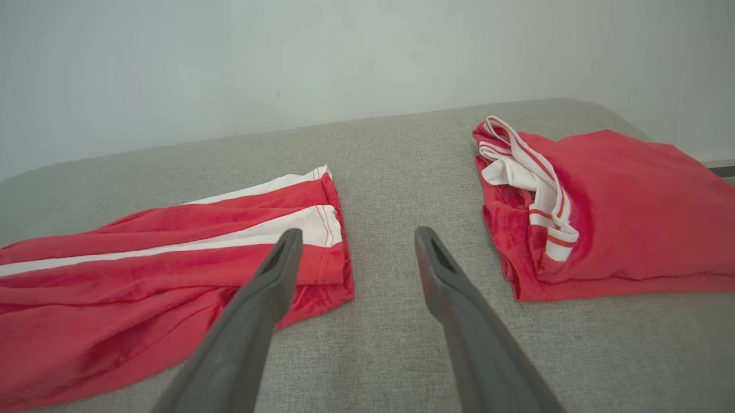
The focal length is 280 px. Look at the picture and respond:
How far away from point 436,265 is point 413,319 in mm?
110

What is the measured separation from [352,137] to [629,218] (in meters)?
0.288

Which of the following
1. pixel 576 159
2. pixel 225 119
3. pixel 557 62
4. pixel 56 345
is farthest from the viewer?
pixel 225 119

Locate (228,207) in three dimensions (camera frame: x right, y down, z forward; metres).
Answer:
(-0.125, -0.018, 0.253)

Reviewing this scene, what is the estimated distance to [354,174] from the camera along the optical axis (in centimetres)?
29.6

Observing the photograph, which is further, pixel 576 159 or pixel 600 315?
pixel 576 159

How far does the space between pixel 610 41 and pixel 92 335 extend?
794 mm

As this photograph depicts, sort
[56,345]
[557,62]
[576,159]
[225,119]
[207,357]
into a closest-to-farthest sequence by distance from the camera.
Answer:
[207,357] → [56,345] → [576,159] → [557,62] → [225,119]

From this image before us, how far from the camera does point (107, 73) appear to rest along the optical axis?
515mm

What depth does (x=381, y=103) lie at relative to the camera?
558mm

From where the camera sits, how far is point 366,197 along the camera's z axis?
26.7 centimetres

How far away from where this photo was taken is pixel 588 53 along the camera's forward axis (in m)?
0.490

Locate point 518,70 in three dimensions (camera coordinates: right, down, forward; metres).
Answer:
(0.286, -0.294, 0.515)

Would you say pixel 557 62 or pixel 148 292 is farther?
pixel 557 62

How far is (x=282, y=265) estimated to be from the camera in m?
0.090

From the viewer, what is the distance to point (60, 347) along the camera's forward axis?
0.554ft

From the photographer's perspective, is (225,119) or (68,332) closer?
(68,332)

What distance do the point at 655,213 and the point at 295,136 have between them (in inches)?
14.99

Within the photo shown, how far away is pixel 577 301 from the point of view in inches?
7.16

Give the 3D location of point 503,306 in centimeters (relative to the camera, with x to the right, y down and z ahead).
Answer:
(9.2, 5.3, 18.5)

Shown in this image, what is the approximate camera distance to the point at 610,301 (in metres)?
0.179

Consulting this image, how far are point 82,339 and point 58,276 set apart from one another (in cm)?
6.6

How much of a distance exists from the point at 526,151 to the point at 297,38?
44.2 cm
